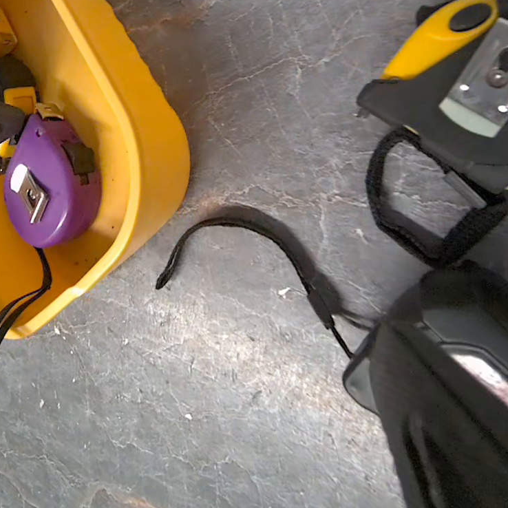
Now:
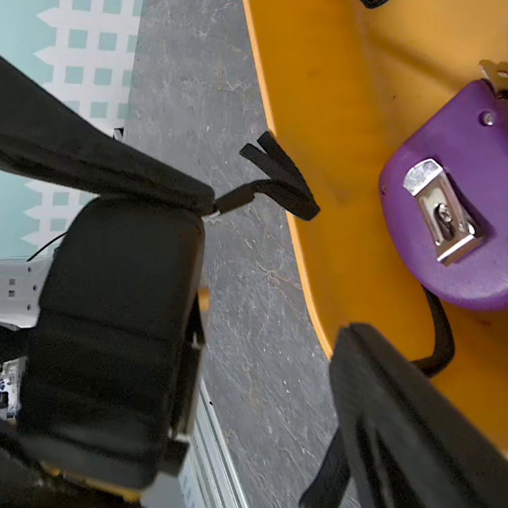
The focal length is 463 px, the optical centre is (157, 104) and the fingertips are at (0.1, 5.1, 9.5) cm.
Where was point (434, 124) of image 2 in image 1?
[19, 145]
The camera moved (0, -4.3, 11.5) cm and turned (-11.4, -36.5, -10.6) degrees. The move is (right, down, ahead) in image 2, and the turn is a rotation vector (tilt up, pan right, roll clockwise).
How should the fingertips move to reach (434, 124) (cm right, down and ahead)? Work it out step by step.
In image 1: (19, 145)
Lens distortion: small
Without the rotation = (19, 145) rotated by (11.4, 36.5, 10.6) degrees = (328, 52)
Shift in x = 328 − 434 = -106 px
Pixels from centre = 328 − 157 = 171 px
Depth = (focal length × move right − pixels from centre × move ahead) ÷ shift = (463 × 0 − 171 × 11.5) ÷ (-106) = (0 − 1966.5) ÷ (-106) = -1966.5 ÷ (-106) = 18.6 cm
Right of the camera = (x − centre x) × depth ÷ focal length = (434 − 157) × 18.6 ÷ 463 = 11.1 cm
Down from the camera = (y − centre y) × depth ÷ focal length = (124 − 104) × 18.6 ÷ 463 = 0.8 cm
From the fingertips = (right, down, depth) − fingertips = (11.1, 0.8, 18.6) − (0.1, 5.1, 9.5) = (11.0, -4.3, 9.1) cm
Between the fingers? no
